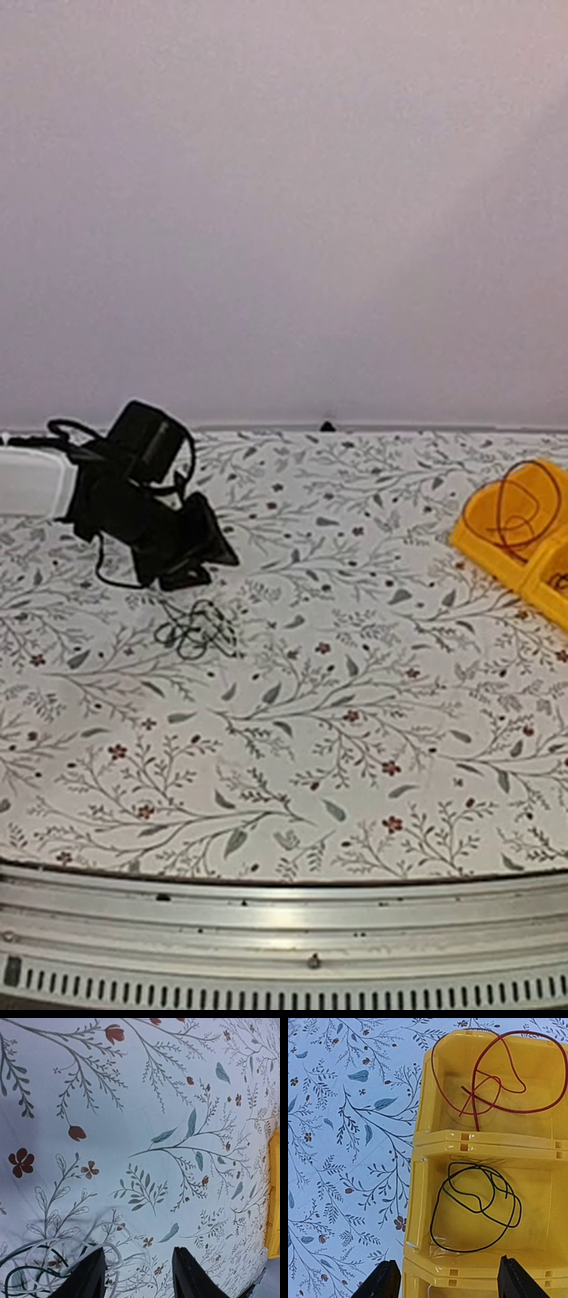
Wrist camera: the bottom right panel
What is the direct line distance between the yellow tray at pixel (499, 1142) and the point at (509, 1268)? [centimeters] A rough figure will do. 13 cm
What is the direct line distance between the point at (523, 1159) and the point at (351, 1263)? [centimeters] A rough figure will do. 24 cm
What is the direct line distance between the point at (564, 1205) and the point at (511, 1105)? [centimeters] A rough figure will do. 14 cm
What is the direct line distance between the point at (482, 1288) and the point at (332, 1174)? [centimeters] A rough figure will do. 23 cm
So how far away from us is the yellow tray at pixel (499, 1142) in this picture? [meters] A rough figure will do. 0.20 m
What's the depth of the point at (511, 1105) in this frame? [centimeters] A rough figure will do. 28 cm
